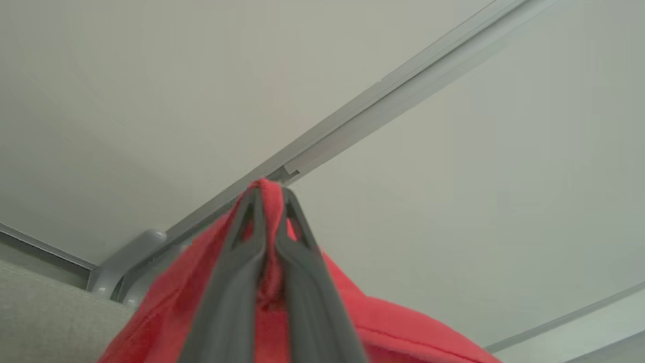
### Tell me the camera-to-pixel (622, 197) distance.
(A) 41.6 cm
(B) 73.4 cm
(B)

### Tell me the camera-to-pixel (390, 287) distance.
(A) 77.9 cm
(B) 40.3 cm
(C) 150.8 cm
(A)

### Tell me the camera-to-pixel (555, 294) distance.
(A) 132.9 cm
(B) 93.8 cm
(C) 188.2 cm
(B)

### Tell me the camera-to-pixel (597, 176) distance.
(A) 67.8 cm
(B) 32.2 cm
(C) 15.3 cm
(A)

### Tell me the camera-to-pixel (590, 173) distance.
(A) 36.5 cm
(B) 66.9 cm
(B)

